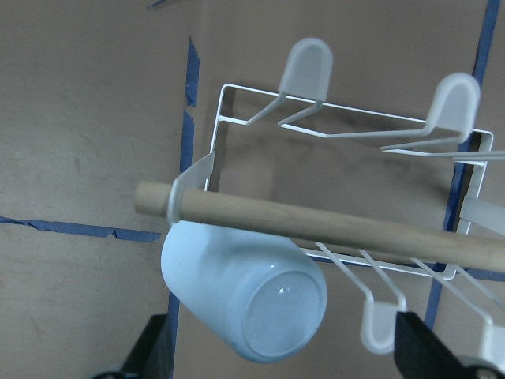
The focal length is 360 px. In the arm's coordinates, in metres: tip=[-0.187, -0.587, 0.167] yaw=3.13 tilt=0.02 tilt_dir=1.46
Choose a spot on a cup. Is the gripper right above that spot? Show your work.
Cup: pixel (249, 284)
Spot straight below the gripper: (280, 314)
Error right in the image: about -0.013 m
Error up in the image: about 0.017 m
Image right, in the arm's axes = (cos(yaw), sin(yaw)) = (cos(3.13), sin(3.13)) = (-1.000, 0.012)
Image up, in the arm's axes = (-sin(yaw), cos(yaw)) = (-0.012, -1.000)
Move = error right * image right + error up * image up = -0.013 * (-1.000, 0.012) + 0.017 * (-0.012, -1.000) = (0.013, -0.017) m
Goal = tip + move = (-0.187, -0.587) + (0.013, -0.017) = (-0.174, -0.604) m
Distance to move = sqrt(0.013^2 + (-0.017)^2) = 0.021 m
Lined up (within 0.02 m)? 0.021 >= 0.02, so no
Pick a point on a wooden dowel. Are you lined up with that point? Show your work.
Wooden dowel: pixel (325, 227)
Spot straight below the gripper: (280, 314)
Error right in the image: about 0.018 m
Error up in the image: about 0.045 m
Image right, in the arm's axes = (cos(yaw), sin(yaw)) = (cos(3.13), sin(3.13)) = (-1.000, 0.012)
Image up, in the arm's axes = (-sin(yaw), cos(yaw)) = (-0.012, -1.000)
Move = error right * image right + error up * image up = 0.018 * (-1.000, 0.012) + 0.045 * (-0.012, -1.000) = (-0.019, -0.045) m
Goal = tip + move = (-0.187, -0.587) + (-0.019, -0.045) = (-0.206, -0.632) m
Distance to move = sqrt((-0.019)^2 + (-0.045)^2) = 0.049 m
Lined up (within 0.02 m)? 0.049 >= 0.02, so no
